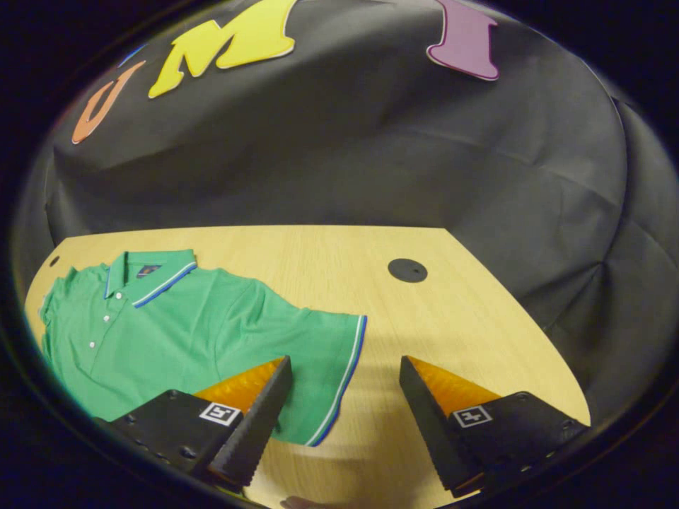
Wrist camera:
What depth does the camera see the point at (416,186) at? It's about 0.349 meters away.
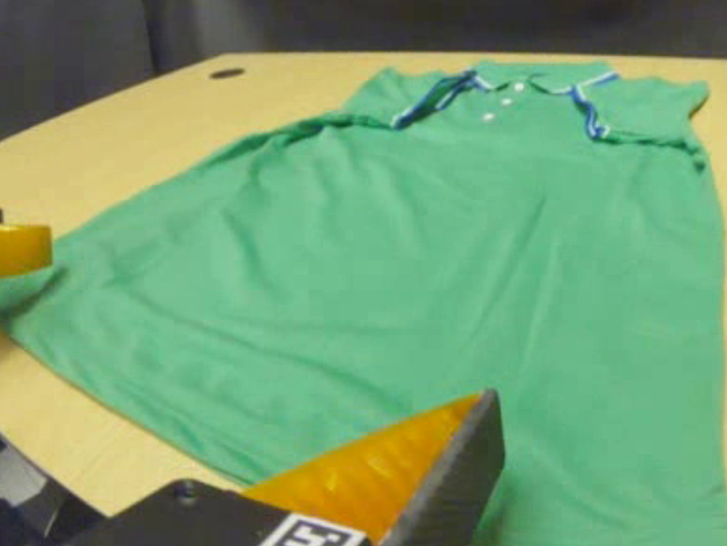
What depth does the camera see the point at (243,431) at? It's about 0.254 meters away.
